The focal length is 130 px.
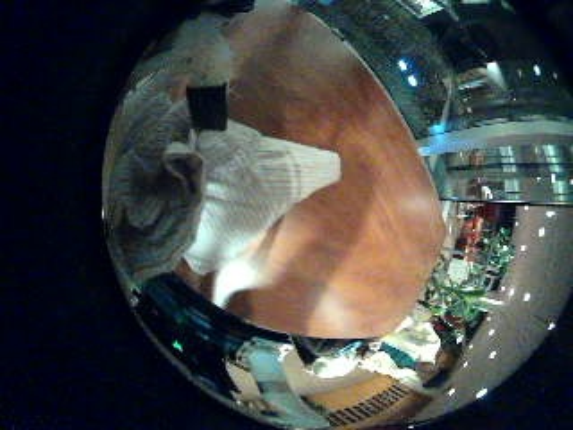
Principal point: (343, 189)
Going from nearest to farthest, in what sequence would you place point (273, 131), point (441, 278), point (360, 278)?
1. point (273, 131)
2. point (360, 278)
3. point (441, 278)

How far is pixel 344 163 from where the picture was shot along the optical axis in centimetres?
25.5

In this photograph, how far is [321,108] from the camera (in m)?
0.23

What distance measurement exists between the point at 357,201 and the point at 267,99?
249mm

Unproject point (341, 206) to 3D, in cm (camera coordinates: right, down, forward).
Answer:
(-0.4, 3.3, 25.2)

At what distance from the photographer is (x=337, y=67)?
0.24 m

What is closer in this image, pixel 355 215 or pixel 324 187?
pixel 324 187

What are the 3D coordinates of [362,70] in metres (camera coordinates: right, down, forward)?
(0.051, -0.314, 0.281)

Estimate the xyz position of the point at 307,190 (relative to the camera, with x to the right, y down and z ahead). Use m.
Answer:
(-0.050, 0.002, 0.180)

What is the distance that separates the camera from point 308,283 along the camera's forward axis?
0.22 m

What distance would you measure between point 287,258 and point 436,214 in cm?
57.8

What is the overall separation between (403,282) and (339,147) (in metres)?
0.48

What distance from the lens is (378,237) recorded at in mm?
308

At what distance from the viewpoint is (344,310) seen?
25.9 centimetres

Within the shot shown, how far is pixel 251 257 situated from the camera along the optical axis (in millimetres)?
165

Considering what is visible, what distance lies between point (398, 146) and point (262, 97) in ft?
1.10

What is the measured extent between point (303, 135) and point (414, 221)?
40.1 cm

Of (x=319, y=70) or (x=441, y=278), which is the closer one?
(x=319, y=70)

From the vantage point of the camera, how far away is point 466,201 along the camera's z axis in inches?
36.38

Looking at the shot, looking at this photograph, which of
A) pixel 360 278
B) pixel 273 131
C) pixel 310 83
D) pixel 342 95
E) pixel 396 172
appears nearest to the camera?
pixel 273 131

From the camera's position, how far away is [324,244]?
0.770 feet

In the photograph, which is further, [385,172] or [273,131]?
[385,172]

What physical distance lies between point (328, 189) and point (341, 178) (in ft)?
0.11
